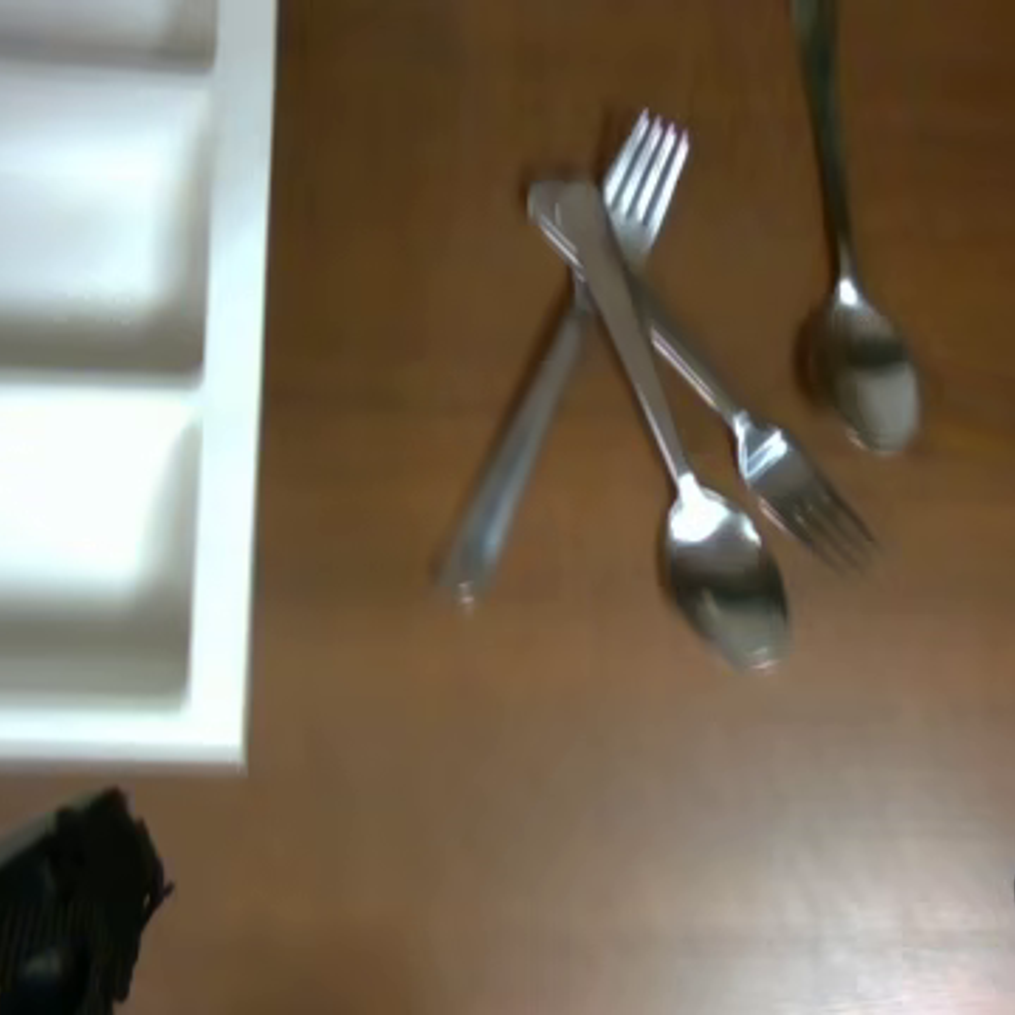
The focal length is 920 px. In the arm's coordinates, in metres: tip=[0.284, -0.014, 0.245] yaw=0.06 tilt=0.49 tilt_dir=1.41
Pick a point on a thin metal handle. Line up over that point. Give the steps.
Thin metal handle: pixel (477, 548)
Where the gripper would land: (501, 628)
Gap right in the image: about -0.009 m
Gap up in the image: about 0.031 m
Image right, in the arm's axes = (cos(yaw), sin(yaw)) = (cos(0.06), sin(0.06)) = (0.998, 0.060)
Image up, in the arm's axes = (-sin(yaw), cos(yaw)) = (-0.060, 0.998)
Move = gap right * image right + gap up * image up = -0.009 * (0.998, 0.060) + 0.031 * (-0.060, 0.998) = (-0.011, 0.030) m
Goal = tip + move = (0.284, -0.014) + (-0.011, 0.030) = (0.273, 0.016) m
Length of the move = sqrt((-0.011)^2 + 0.030^2) = 0.032 m
Already lined up (within 0.02 m)? 0.032 >= 0.02, so no
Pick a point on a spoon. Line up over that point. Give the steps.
Spoon: pixel (720, 568)
Where the gripper would land: (501, 628)
Gap right in the image: about 0.085 m
Gap up in the image: about 0.023 m
Image right, in the arm's axes = (cos(yaw), sin(yaw)) = (cos(0.06), sin(0.06)) = (0.998, 0.060)
Image up, in the arm's axes = (-sin(yaw), cos(yaw)) = (-0.060, 0.998)
Move = gap right * image right + gap up * image up = 0.085 * (0.998, 0.060) + 0.023 * (-0.060, 0.998) = (0.083, 0.028) m
Goal = tip + move = (0.284, -0.014) + (0.083, 0.028) = (0.367, 0.014) m
Length of the move = sqrt(0.083^2 + 0.028^2) = 0.088 m
Already lined up (within 0.02 m)? 0.088 >= 0.02, so no
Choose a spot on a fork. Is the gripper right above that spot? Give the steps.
Fork: pixel (652, 156)
Where the gripper would land: (501, 628)
Gap right in the image: about 0.056 m
Gap up in the image: about 0.184 m
Image right, in the arm's axes = (cos(yaw), sin(yaw)) = (cos(0.06), sin(0.06)) = (0.998, 0.060)
Image up, in the arm's axes = (-sin(yaw), cos(yaw)) = (-0.060, 0.998)
Move = gap right * image right + gap up * image up = 0.056 * (0.998, 0.060) + 0.184 * (-0.060, 0.998) = (0.045, 0.187) m
Goal = tip + move = (0.284, -0.014) + (0.045, 0.187) = (0.329, 0.173) m
Length of the move = sqrt(0.045^2 + 0.187^2) = 0.192 m
Lined up (within 0.02 m)? 0.192 >= 0.02, so no
